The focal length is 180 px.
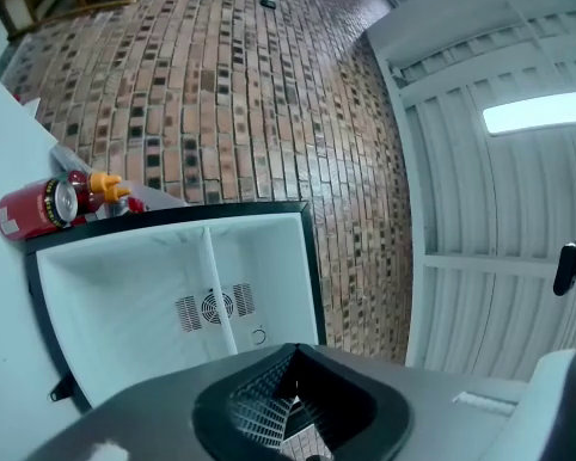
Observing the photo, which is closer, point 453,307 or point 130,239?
point 130,239

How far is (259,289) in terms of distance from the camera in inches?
18.43

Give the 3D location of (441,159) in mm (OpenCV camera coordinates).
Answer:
(1402, -712, 1333)

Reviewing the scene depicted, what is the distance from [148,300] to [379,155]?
1304 millimetres

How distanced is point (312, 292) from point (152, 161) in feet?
1.95

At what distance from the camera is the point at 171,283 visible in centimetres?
36.4

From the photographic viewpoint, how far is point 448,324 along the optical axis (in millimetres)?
1253

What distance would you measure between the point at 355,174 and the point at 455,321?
5.693 feet

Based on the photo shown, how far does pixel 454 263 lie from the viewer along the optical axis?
1.12 metres

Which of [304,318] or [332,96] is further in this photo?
[332,96]

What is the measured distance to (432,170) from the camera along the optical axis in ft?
4.69

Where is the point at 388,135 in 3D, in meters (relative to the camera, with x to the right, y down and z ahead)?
(0.711, -0.706, 1.142)

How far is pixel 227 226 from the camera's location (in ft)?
0.95

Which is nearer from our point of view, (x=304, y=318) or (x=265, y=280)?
(x=304, y=318)

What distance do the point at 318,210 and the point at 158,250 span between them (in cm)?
60.7

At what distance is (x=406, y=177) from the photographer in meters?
1.23

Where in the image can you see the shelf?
(212, 281)

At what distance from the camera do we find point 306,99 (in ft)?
2.59
